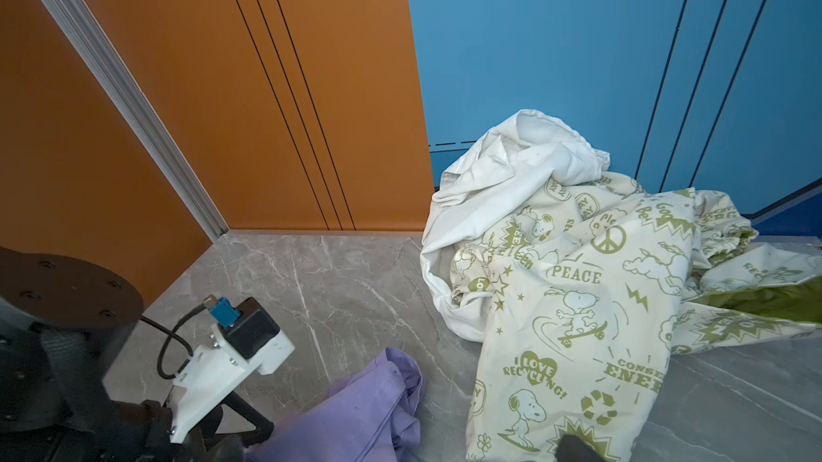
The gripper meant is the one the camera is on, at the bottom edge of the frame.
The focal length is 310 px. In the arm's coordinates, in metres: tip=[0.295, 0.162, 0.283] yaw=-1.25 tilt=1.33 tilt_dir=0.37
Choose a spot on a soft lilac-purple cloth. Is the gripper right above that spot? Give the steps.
Soft lilac-purple cloth: at (337, 448)
Going straight down, the gripper lands: below the image
Gap right in the image ≈ -0.105 m
Gap up in the image ≈ 0.087 m
Image right, in the arm's axes = (cos(yaw), sin(yaw)) = (cos(-1.25), sin(-1.25)) = (0.315, -0.949)
Image up, in the arm's axes = (-sin(yaw), cos(yaw)) = (0.949, 0.315)
Move = gap right * image right + gap up * image up = -0.105 * (0.315, -0.949) + 0.087 * (0.949, 0.315) = (0.049, 0.127) m
Goal = tip + move = (0.295, 0.162) + (0.049, 0.127) = (0.344, 0.289) m
Length of the move = sqrt(0.049^2 + 0.127^2) = 0.136 m
Lined up (within 0.02 m)? 0.136 >= 0.02, so no
